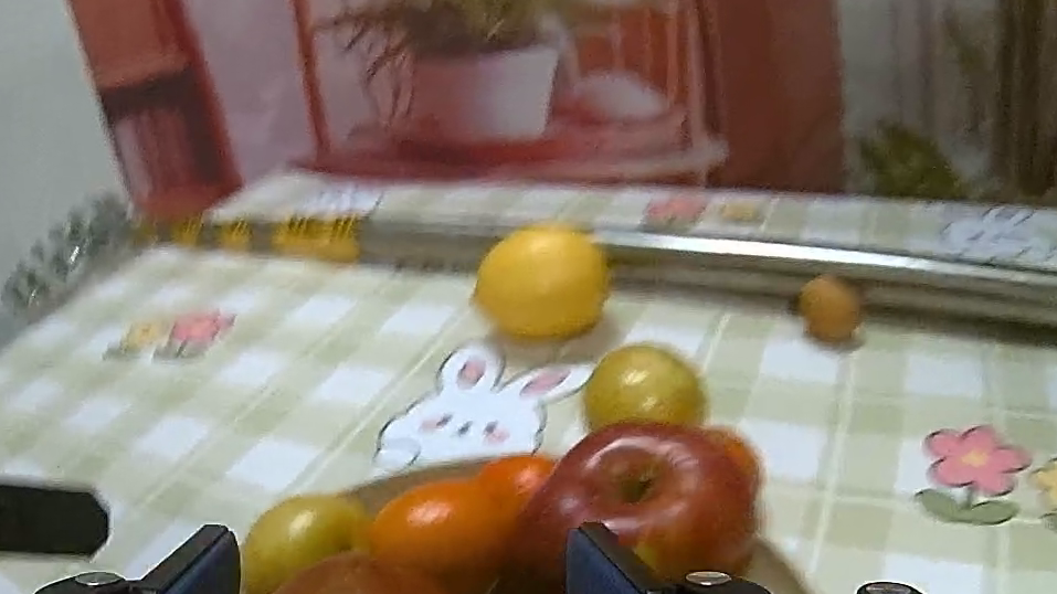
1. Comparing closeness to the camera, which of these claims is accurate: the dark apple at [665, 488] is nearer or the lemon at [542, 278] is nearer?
The dark apple is nearer
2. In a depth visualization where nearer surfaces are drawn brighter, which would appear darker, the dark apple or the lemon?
The lemon
